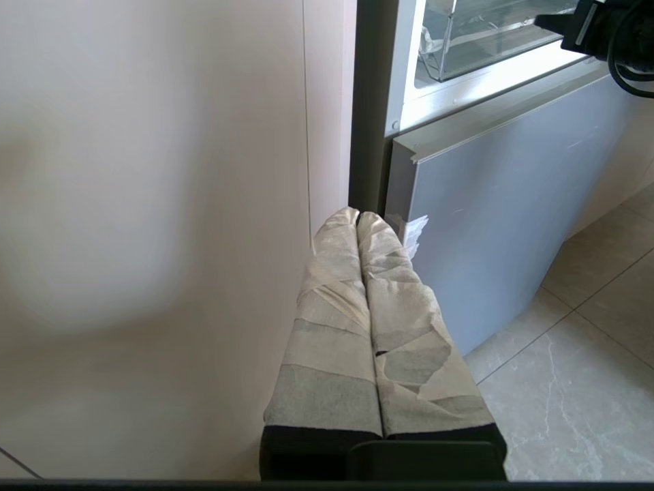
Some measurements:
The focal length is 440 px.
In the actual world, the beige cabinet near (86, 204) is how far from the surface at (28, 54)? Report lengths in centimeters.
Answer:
13.9 cm.
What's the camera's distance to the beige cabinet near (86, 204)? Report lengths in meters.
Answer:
0.417 m.
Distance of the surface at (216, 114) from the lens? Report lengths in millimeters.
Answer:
443 mm.
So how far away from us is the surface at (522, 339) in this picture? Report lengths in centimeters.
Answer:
130.7 cm.
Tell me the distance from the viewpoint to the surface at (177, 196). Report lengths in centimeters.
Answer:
47.2 cm.
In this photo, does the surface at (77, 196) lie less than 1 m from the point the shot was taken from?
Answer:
Yes.
